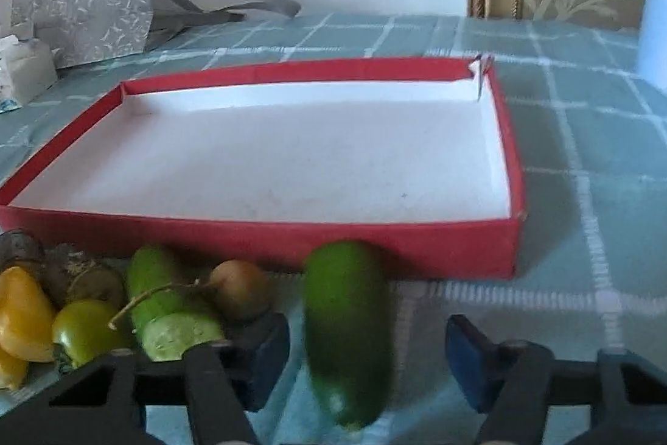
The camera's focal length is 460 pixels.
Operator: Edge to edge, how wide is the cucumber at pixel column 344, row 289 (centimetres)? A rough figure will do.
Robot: 3 centimetres.
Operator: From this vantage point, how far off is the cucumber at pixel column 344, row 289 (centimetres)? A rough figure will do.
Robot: 16 centimetres.
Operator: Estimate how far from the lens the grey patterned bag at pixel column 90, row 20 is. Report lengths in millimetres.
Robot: 517 millimetres.
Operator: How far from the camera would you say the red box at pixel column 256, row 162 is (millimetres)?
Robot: 287 millimetres.
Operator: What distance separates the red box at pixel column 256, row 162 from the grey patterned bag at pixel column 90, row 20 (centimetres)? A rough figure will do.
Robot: 46 centimetres.
